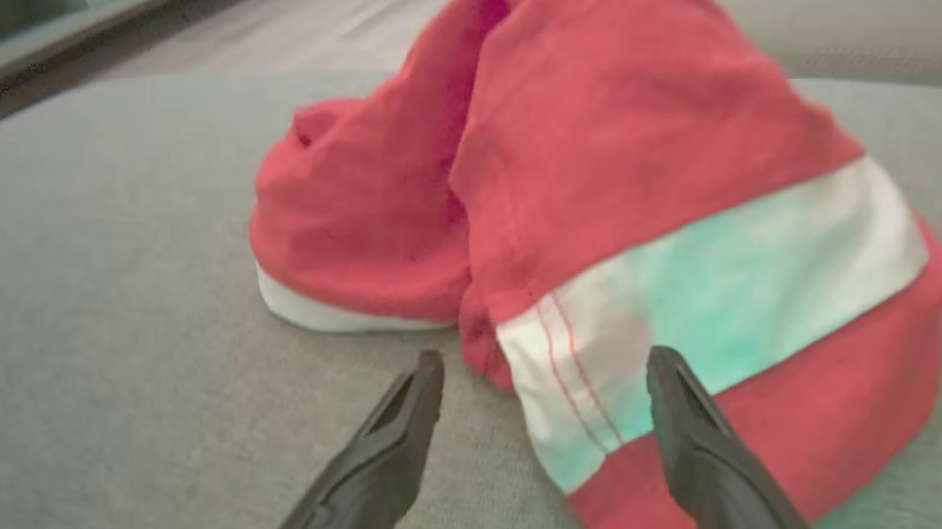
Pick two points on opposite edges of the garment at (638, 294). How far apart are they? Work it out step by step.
True size ≈ 15.4 cm
Endpoints: (401, 68), (849, 496)
Size in pixels = √((849 - 401)² + (496 - 68)²) = 620 px
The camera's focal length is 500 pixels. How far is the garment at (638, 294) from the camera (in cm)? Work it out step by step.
Depth = focal length × true size / size in pixels = 500 × 15.4 / 620 = 12.4 cm
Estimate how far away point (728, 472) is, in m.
0.077
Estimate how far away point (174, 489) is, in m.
0.139
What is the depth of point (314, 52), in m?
1.523
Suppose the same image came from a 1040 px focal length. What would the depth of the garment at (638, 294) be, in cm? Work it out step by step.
Depth = focal length × true size / size in pixels = 1040 × 15.4 / 620 = 25.8 cm
